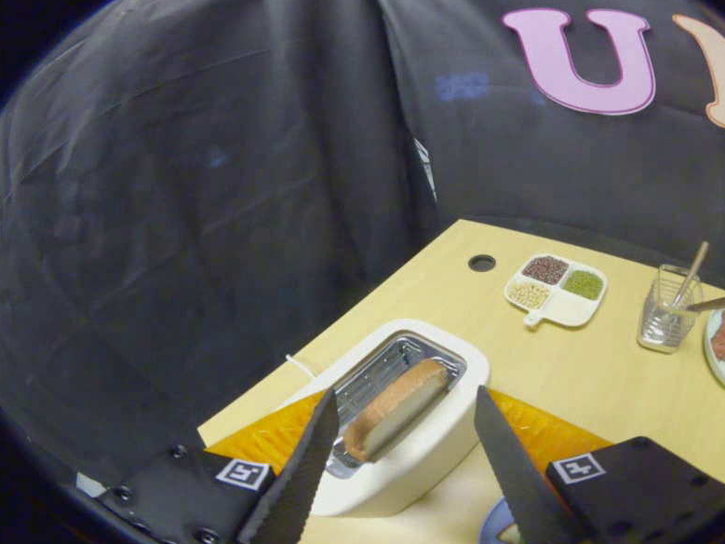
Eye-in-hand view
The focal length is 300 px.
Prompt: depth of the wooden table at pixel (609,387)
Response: 27.4 centimetres.

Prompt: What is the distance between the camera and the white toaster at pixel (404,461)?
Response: 15.9 centimetres.

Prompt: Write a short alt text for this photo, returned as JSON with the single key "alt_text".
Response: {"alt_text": "A two-jawed gripper reaches over a white toaster holding a slice of bread, with a divided dish and a clear container nearby."}

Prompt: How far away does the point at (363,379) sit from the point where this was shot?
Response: 24.5 centimetres.

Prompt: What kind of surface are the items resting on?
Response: They are on a light, wood-coloured tabletop.

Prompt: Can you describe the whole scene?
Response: A gripper with black and orange jaws is positioned over a white toaster with a slice of bread in it. Further back are a white divided dish with dark red, green and cream contents and a clear container holding utensils. Dark fabric hangs behind, with a large purple letter U on it.

